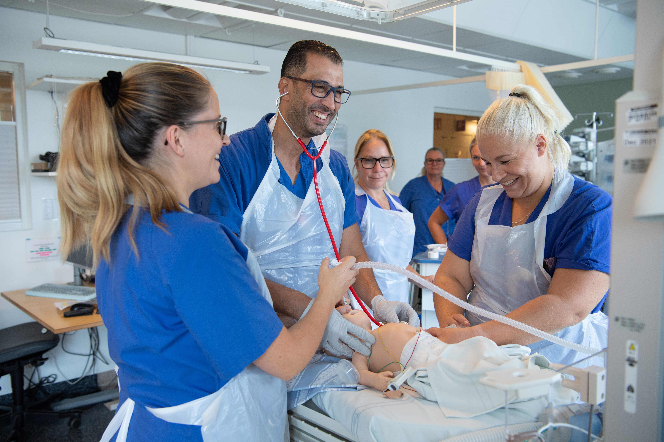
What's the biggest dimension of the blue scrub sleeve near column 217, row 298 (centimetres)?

28.1 cm.

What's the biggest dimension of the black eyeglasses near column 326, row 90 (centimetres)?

17.1 cm.

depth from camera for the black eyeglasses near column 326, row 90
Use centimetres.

168.0 cm.

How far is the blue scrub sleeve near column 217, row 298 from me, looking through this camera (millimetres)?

1095 mm.

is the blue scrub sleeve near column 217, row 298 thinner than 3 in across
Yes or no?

No.

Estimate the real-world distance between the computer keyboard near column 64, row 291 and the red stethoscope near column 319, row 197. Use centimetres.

177.0 cm.

